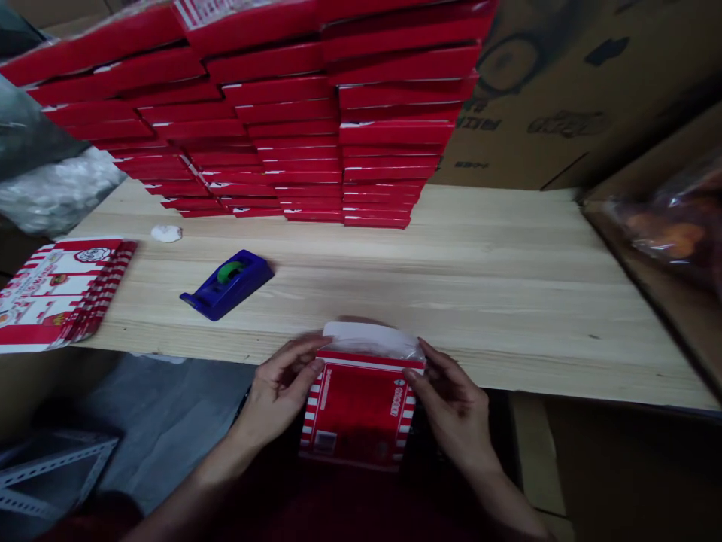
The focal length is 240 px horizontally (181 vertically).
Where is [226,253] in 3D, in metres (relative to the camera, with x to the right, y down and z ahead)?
(-0.285, -0.050, 0.461)

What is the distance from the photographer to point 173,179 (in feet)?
1.287

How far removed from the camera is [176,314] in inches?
14.45

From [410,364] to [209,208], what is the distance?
55.7 centimetres

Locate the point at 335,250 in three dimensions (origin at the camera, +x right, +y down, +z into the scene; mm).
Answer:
(-55, -55, 487)

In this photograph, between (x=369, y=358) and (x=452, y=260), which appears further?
(x=452, y=260)

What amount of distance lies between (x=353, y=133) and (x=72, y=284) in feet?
1.753

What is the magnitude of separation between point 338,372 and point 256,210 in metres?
0.460

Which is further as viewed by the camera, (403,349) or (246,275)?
(246,275)

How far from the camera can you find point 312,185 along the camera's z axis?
41.6 cm

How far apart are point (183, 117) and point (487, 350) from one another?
0.605 metres

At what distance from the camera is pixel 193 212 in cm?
50.0

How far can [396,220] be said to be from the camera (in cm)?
49.3

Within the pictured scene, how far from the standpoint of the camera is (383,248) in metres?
0.500

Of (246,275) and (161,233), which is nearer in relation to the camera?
(246,275)

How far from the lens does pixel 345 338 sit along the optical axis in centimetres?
30.1

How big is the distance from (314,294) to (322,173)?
0.269 m

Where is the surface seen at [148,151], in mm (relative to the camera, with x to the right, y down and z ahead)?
(-347, -263, 335)

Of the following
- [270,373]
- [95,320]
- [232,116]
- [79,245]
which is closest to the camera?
[270,373]

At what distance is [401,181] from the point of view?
39.7 centimetres

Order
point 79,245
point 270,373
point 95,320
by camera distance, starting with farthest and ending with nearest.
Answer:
point 79,245
point 95,320
point 270,373

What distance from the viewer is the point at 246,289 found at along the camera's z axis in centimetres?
37.7

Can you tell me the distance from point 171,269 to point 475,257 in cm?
60.6
